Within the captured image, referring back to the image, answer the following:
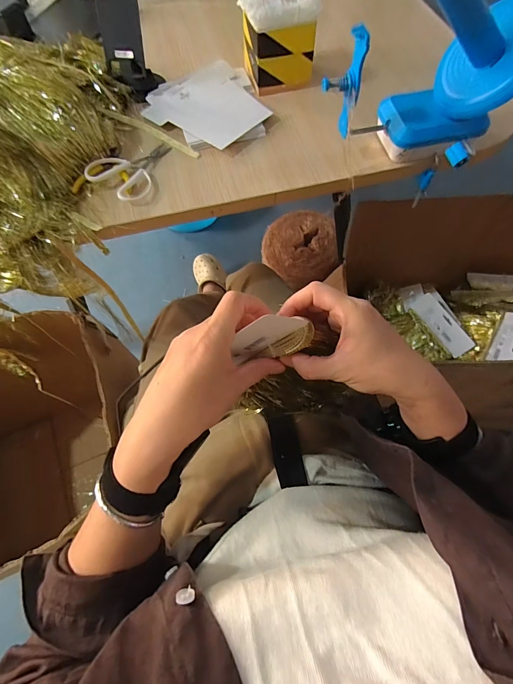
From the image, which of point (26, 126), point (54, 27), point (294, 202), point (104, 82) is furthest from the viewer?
point (294, 202)

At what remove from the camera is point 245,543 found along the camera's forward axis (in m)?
0.277

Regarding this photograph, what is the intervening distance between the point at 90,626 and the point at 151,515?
0.087 meters

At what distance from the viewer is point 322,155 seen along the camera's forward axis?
0.547 m

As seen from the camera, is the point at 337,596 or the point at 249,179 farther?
the point at 249,179

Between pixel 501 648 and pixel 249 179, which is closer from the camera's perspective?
pixel 501 648

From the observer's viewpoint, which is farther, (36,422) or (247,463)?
(36,422)

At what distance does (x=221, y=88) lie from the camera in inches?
24.13

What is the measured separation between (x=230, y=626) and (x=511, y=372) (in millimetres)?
591

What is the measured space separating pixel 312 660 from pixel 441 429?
20.1 cm

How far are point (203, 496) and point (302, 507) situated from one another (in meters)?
0.119

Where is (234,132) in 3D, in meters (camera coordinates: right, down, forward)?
(-0.038, -0.357, 0.579)

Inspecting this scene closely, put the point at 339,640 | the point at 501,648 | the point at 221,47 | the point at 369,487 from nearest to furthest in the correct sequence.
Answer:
the point at 501,648 → the point at 339,640 → the point at 369,487 → the point at 221,47

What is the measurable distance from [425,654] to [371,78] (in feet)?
2.708

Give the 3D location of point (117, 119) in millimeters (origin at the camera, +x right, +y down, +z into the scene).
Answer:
(-234, -375, 571)

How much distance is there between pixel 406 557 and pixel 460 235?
803 millimetres

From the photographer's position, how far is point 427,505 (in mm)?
222

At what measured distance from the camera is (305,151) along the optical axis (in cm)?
55.6

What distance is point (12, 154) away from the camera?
0.465m

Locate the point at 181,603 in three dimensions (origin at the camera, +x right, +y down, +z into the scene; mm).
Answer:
(-47, 163, 211)

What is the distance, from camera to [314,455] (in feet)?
1.177

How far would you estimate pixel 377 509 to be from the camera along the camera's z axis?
0.313 metres

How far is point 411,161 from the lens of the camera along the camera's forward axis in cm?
53.9
